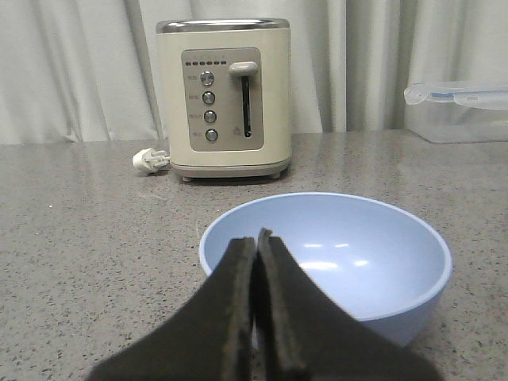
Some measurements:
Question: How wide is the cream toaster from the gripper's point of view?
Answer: 13.9 cm.

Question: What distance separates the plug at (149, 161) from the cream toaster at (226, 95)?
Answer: 14.7 cm.

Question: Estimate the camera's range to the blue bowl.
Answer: 27.2 cm.

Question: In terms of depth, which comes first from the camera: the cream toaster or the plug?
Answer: The cream toaster.

